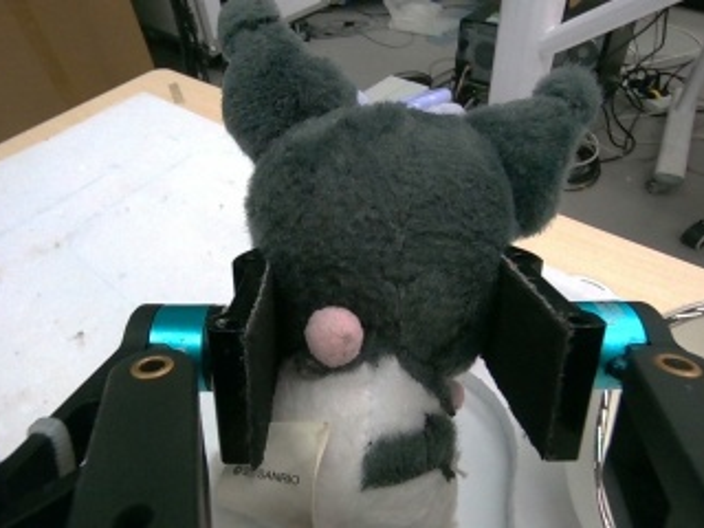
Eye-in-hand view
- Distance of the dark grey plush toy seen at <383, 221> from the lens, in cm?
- 8.4 centimetres.
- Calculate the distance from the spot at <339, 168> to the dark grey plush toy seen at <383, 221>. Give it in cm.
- Around 1.3 centimetres, point to point.
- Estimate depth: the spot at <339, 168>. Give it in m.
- It's about 0.086 metres away.
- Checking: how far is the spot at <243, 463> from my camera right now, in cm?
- The depth is 7.5 centimetres.
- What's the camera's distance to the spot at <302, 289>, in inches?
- The depth is 3.4 inches.
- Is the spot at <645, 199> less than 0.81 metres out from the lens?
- No
